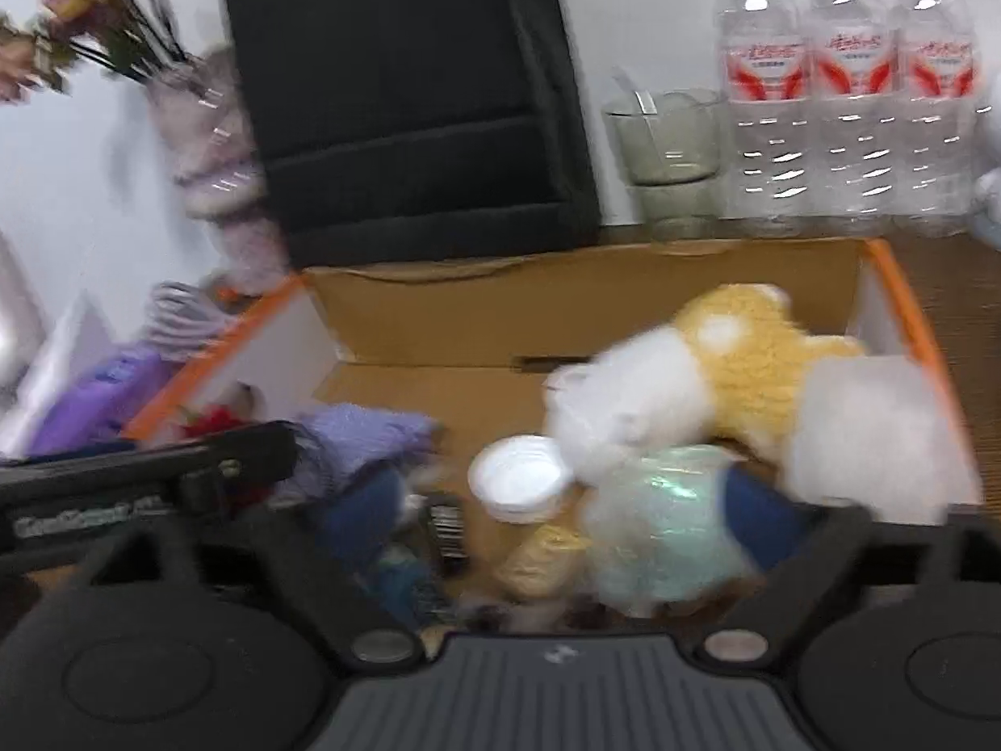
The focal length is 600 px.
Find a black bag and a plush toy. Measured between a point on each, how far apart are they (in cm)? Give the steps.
Black bag: at (396, 20), depth ~ 35.5 cm
Plush toy: at (723, 371), depth ~ 23.2 cm
Difference in the image plane ~ 28.4 cm
Depth difference = 35.5 - 23.2 = 12.3 cm
Distance = sqrt(difference in the image plane**2 + depth difference**2) = sqrt(28.4**2 + 12.3**2) = 30.9 cm
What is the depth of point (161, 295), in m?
0.479
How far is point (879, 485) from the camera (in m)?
0.127
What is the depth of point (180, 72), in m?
0.407
